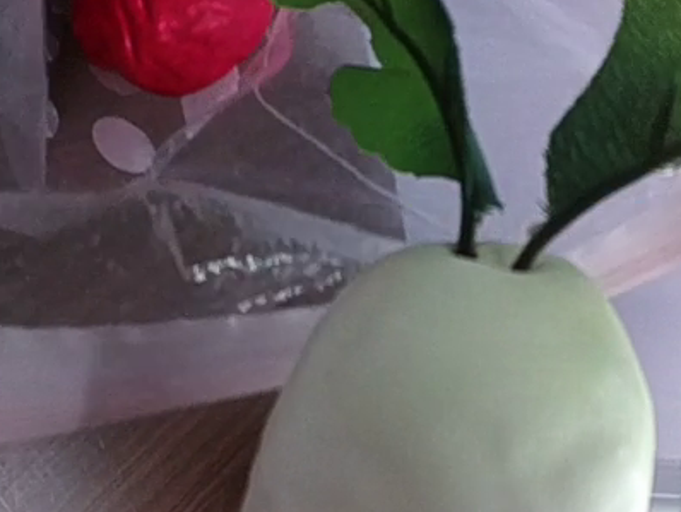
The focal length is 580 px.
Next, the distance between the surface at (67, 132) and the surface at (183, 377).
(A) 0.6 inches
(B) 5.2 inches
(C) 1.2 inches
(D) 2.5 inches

(B)

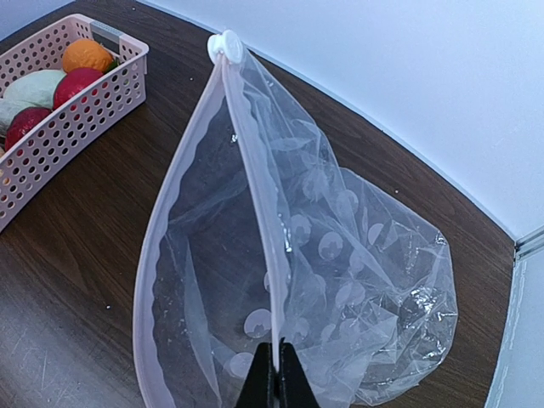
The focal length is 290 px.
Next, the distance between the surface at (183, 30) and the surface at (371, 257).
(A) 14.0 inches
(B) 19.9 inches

(B)

